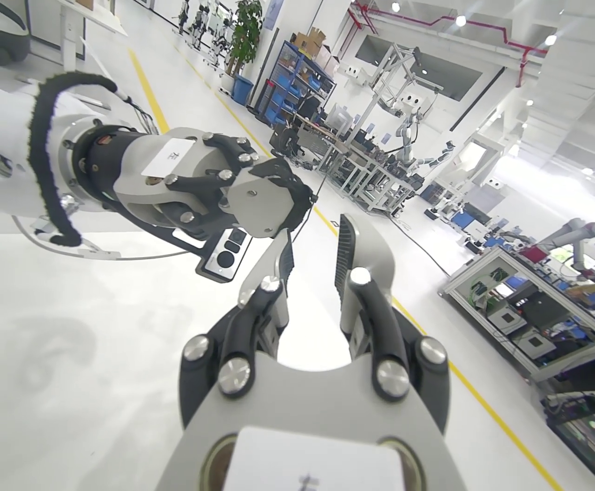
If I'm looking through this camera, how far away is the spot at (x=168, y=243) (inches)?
16.7 in.
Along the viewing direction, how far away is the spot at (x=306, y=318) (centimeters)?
48.3 cm.
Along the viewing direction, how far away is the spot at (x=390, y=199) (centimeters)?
450.4 cm.
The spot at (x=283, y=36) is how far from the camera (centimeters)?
436.9 cm.
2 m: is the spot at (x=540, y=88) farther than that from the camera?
Yes.
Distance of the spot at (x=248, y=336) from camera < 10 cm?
Yes.
